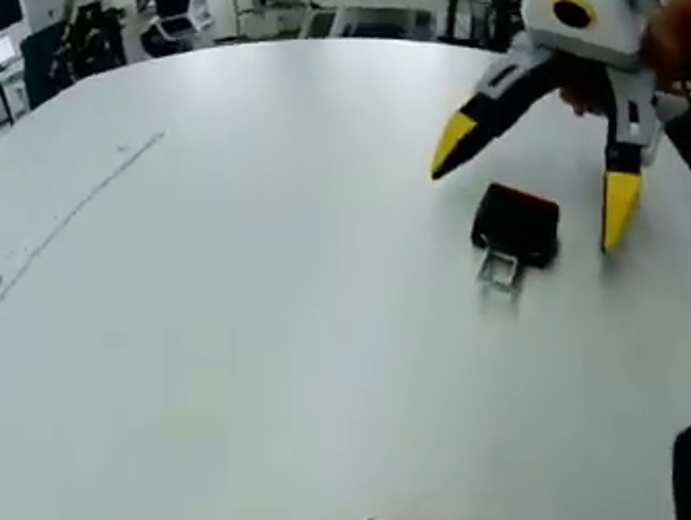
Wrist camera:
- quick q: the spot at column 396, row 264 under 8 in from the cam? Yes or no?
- No
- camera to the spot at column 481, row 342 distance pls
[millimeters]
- The depth is 208 mm.
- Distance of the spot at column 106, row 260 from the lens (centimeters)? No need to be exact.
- 28 cm.
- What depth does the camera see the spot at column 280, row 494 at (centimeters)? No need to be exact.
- It's about 15 cm away.
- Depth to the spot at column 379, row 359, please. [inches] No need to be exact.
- It's roughly 8 in from the lens.
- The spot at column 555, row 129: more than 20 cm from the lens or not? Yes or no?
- Yes
